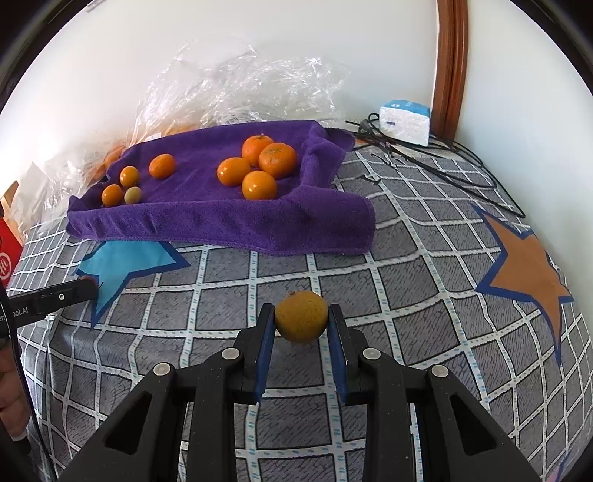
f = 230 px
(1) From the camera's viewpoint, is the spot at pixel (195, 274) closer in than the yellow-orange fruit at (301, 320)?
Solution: no
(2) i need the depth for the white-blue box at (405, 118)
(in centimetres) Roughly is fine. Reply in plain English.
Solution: The depth of the white-blue box at (405, 118) is 30 centimetres.
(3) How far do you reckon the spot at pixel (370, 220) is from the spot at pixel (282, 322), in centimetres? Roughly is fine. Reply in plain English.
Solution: The distance from the spot at pixel (370, 220) to the spot at pixel (282, 322) is 10 centimetres.
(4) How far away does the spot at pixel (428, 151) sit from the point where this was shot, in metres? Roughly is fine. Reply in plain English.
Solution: Seen from the camera, the spot at pixel (428, 151) lies at a depth of 0.31 metres.
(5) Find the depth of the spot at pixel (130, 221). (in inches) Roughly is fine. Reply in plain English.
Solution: The camera is separated from the spot at pixel (130, 221) by 7 inches.
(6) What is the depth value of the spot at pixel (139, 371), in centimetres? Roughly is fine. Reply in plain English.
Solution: From the viewpoint of this photo, the spot at pixel (139, 371) is 11 centimetres away.
